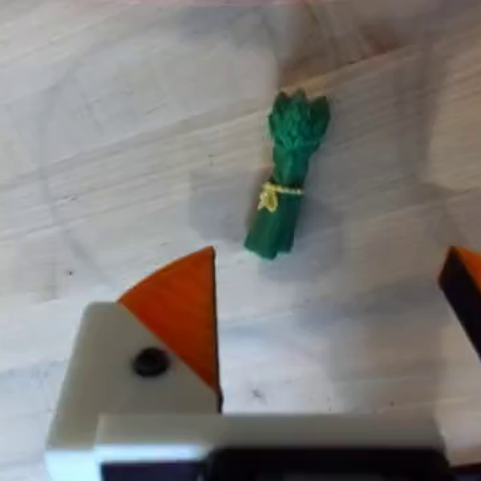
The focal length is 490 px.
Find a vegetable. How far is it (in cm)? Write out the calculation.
Pixel: (286, 174)
Edge pixels: (258, 255), (306, 94)
Apparent span = sqrt((306 - 258)**2 + (255 - 94)**2) = 168 px
Actual span ~ 9.8 cm
Depth = focal length * actual span / apparent span = 490 * 9.8 / 168 = 28.6 cm
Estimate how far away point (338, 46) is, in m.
0.280
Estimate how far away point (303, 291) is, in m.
0.328
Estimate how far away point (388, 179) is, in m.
0.297
